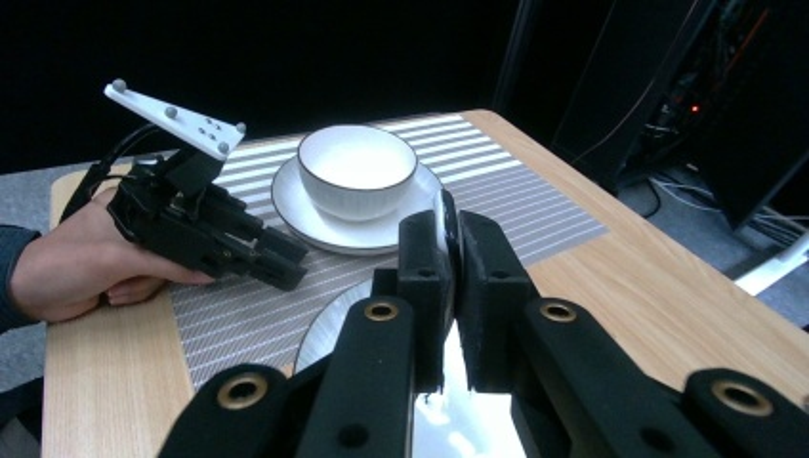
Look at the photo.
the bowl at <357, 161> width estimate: 10.7 cm
